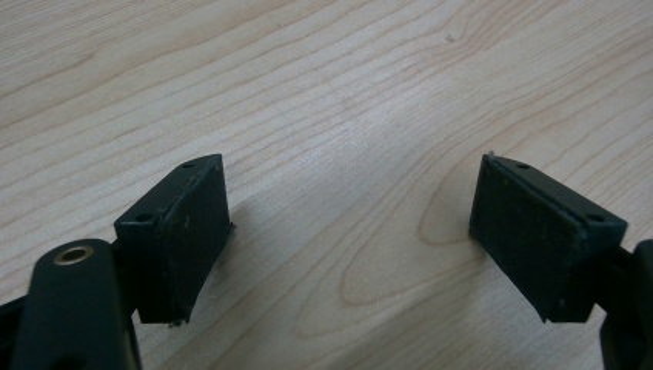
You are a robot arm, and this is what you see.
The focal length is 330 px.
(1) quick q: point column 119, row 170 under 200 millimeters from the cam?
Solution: Yes
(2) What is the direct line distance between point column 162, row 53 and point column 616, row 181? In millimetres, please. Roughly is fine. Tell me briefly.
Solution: Best guess: 171 millimeters.
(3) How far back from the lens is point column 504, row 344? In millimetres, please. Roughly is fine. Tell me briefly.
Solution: 96 millimeters from the camera.
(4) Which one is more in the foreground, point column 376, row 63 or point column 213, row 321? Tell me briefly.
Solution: Point column 213, row 321, I think.
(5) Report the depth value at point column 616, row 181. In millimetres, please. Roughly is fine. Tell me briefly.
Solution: It's roughly 112 millimeters from the lens.
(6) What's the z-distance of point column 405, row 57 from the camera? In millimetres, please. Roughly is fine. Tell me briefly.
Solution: That's 129 millimeters.
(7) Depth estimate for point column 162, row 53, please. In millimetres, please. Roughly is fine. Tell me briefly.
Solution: About 130 millimeters from the camera.
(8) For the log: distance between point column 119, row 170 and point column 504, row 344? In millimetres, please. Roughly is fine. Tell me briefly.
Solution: About 133 millimeters, straight-line.
